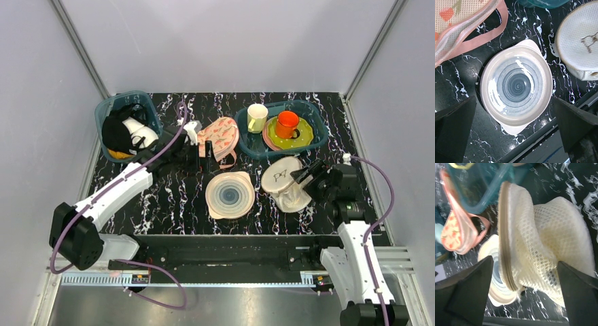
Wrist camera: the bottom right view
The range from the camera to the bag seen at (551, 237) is 16.9 cm.
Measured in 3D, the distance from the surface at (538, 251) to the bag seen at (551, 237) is 3.6 cm.
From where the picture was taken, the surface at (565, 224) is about 16.3 cm away.
